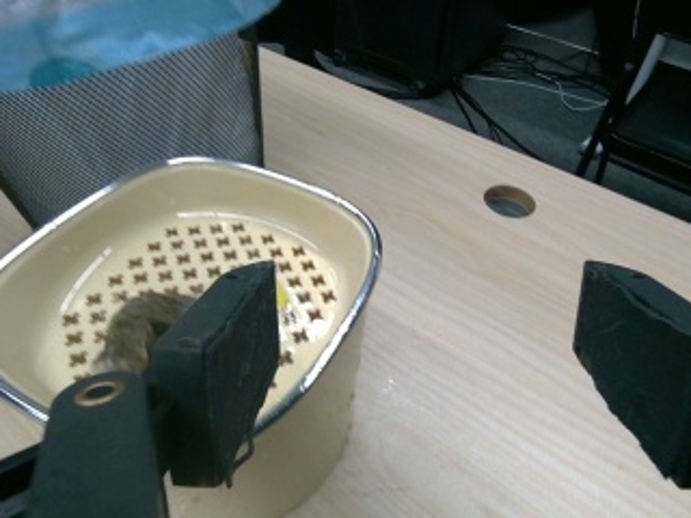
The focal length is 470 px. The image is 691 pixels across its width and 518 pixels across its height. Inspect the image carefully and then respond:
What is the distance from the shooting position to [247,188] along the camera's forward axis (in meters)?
0.254

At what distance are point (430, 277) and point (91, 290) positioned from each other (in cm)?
23.3

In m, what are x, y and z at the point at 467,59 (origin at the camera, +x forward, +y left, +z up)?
(1.936, -0.516, 0.843)

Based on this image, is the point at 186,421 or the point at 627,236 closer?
the point at 186,421

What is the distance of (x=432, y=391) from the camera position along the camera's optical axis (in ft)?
0.983

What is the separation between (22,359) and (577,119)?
2.009m

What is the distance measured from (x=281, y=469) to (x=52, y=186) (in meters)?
0.236

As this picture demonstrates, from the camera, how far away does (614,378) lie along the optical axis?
8.1 centimetres

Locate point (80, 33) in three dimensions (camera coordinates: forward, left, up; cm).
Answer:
(20.2, 10.8, 9.3)

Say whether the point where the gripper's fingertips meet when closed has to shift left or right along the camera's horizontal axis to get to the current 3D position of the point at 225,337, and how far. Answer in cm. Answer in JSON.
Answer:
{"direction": "left", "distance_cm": 3.6}

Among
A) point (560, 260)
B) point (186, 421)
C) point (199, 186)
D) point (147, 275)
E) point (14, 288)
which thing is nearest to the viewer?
point (186, 421)

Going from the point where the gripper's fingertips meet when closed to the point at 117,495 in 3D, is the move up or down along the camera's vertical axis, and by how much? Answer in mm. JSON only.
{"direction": "down", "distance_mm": 17}

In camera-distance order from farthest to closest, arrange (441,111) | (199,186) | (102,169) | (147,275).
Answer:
(441,111) > (102,169) > (199,186) > (147,275)

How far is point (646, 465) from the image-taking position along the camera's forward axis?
0.265 m

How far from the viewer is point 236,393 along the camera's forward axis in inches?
3.06

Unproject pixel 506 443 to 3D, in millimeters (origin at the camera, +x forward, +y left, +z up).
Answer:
(275, -97, -112)

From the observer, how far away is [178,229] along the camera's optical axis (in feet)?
0.828

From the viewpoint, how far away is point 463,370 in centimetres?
31.1

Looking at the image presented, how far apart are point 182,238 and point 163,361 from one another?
0.191 meters

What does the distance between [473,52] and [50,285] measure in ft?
6.801

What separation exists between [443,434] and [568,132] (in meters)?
1.754

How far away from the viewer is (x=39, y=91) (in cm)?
26.9

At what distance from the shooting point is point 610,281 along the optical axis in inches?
3.20

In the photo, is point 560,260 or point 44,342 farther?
point 560,260

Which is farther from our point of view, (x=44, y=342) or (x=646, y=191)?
(x=646, y=191)

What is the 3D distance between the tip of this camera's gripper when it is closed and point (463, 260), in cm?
28.3

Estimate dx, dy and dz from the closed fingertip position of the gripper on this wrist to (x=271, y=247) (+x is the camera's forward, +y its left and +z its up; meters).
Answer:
(0.133, 0.056, 0.013)
